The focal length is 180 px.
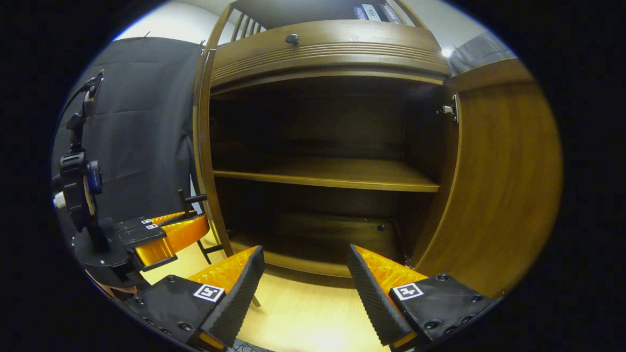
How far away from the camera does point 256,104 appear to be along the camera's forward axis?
1.924ft

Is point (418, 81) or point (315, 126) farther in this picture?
point (315, 126)

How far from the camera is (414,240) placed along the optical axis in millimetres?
354

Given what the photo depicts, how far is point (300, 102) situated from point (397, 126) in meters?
0.373

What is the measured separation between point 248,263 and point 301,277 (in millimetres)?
506

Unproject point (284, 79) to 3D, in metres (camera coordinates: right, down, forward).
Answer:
(-0.051, -0.205, 0.271)

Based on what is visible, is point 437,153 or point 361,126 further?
point 361,126

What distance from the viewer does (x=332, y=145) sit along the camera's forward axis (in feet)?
2.045

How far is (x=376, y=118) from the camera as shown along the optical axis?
555mm

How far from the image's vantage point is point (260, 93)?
39.7 cm

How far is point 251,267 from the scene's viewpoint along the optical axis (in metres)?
0.105

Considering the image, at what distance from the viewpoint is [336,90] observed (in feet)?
1.385

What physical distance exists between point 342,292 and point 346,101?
735mm

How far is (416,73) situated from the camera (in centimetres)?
20.9

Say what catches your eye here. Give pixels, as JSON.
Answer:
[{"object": "shoe cabinet", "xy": [326, 38]}]

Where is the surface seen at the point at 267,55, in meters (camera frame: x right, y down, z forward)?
(-0.086, -0.269, 0.248)

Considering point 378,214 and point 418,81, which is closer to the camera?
point 418,81

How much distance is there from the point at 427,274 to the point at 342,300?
11.21 inches
